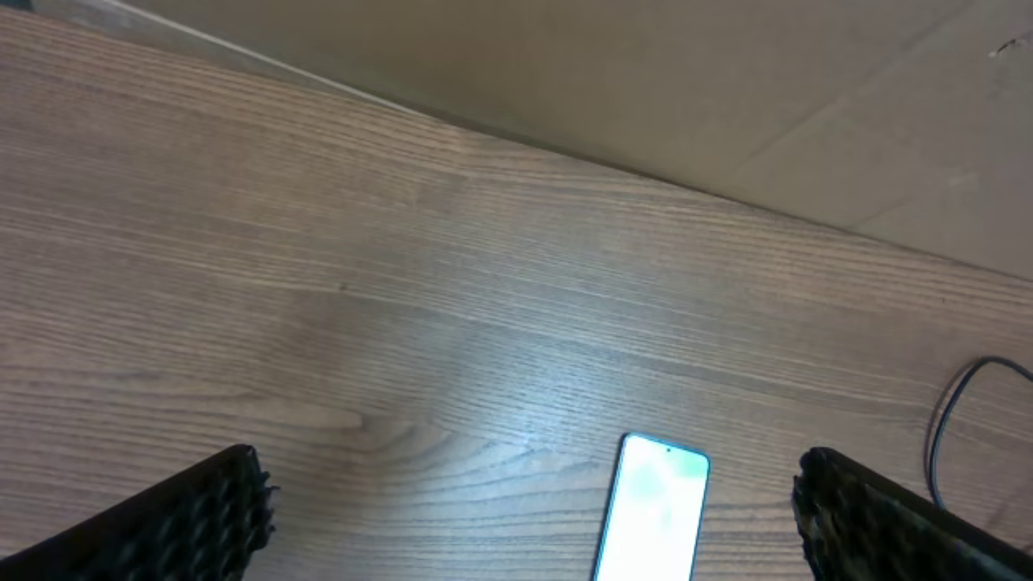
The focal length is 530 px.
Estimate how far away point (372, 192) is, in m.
0.431
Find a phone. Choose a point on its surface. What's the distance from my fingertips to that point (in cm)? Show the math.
Where the fingertips would meet: at (512, 477), depth ≈ 9.5 cm
Phone: at (657, 494), depth ≈ 41.1 cm
Ahead = object depth − fingertip depth = 41.1 − 9.5 = 31.6 cm
Right of the fingertips ≈ 11.1 cm
Down from the fingertips ≈ 12.6 cm
Distance = √(ahead² + right² + down²) = √(31.6² + 11.1² + 12.6²) = 35.8 cm
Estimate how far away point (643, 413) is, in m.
0.431
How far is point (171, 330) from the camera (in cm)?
38.1
